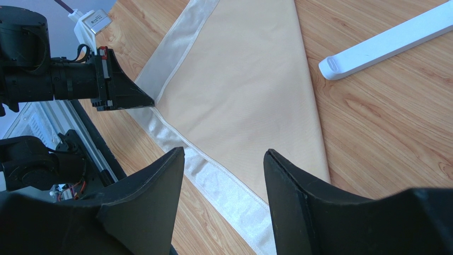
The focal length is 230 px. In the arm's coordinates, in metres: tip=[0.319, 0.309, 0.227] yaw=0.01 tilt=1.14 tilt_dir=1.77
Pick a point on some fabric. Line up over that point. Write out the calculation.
Fabric: at (225, 71)
Spot straight below the gripper: (278, 166)
Error right in the image ≈ -0.080 m
Error up in the image ≈ 0.166 m
Image right, in the arm's axes = (cos(yaw), sin(yaw)) = (cos(0.01), sin(0.01)) = (1.000, 0.010)
Image up, in the arm's axes = (-sin(yaw), cos(yaw)) = (-0.010, 1.000)
Move = error right × image right + error up × image up = -0.080 × (1.000, 0.010) + 0.166 × (-0.010, 1.000) = (-0.082, 0.165) m
New position = tip + move = (0.319, 0.309) + (-0.082, 0.165) = (0.237, 0.474) m
Distance to move = √((-0.082)² + 0.165²) = 0.184 m
Lined up already (within 0.02 m)? 0.184 ≥ 0.02, so no
